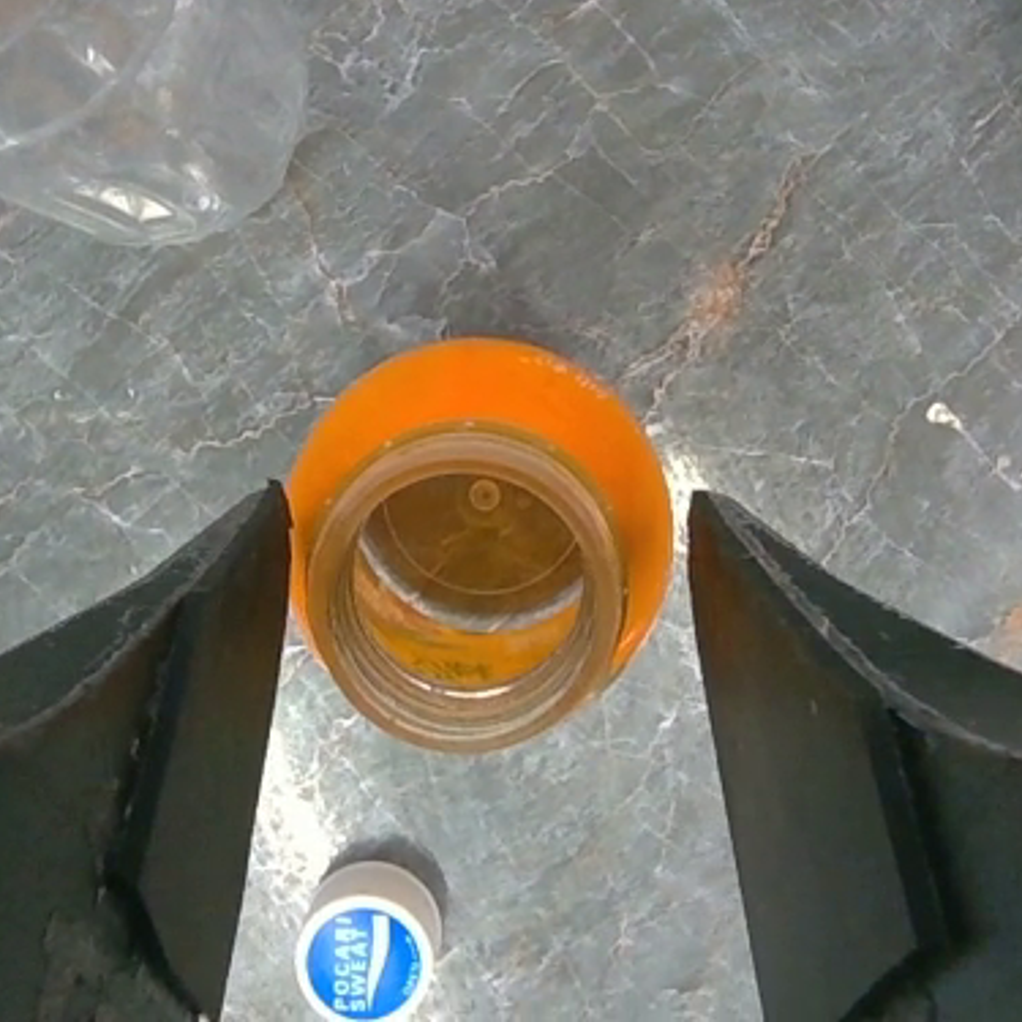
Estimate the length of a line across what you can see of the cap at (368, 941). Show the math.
Real size ≈ 3.0 cm
Edge pixels: (298, 941), (440, 941)
Size in the image = 440 − 298 = 142 px
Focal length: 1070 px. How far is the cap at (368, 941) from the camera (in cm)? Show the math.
Distance from the camera = focal length × real size / size in the image = 1070 × 3.0 / 142 = 22.6 cm
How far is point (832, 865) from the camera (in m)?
0.087
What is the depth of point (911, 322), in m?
0.237
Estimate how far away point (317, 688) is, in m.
0.238
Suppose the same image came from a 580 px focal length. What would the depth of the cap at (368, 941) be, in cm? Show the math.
Distance from the camera = focal length × real size / size in the image = 580 × 3.0 / 142 = 12.3 cm
